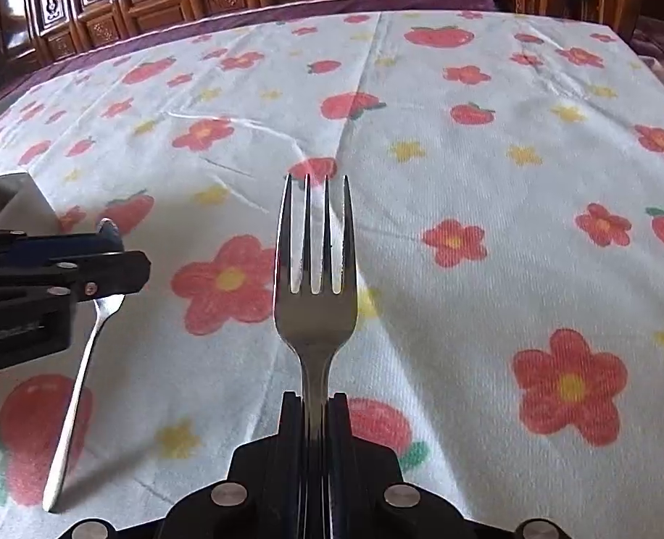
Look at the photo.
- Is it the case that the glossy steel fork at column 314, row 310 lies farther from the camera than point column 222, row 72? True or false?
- False.
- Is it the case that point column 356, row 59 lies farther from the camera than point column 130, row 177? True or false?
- True.
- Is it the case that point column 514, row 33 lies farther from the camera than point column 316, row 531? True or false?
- True.
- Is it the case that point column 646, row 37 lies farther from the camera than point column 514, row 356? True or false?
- True.
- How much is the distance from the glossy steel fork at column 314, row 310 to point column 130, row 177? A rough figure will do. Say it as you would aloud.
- Eleven inches.
